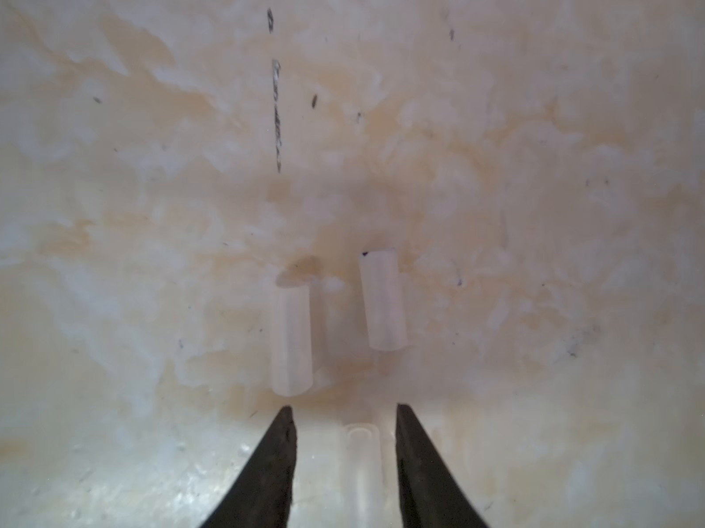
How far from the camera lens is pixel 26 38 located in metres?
0.105

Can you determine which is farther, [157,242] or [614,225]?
[614,225]

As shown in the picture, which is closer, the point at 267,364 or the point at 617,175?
the point at 267,364

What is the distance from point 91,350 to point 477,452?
16.1cm

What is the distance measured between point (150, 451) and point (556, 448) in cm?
17.3

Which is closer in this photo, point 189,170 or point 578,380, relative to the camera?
point 189,170

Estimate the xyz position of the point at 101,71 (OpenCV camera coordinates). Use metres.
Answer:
(-0.095, -0.068, 0.109)

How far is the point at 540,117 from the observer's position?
5.55 inches

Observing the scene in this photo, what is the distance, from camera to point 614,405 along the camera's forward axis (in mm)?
145

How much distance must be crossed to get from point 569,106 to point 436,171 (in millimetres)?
75

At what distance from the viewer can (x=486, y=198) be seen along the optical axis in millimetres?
135

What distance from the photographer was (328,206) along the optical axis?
0.123 m

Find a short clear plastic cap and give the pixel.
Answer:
(359,461)

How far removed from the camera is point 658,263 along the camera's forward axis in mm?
151

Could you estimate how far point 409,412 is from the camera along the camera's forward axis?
90mm

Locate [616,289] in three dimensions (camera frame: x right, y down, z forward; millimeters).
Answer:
(127, 11, 147)

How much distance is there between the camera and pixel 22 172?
104 millimetres

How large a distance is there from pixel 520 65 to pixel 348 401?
162mm
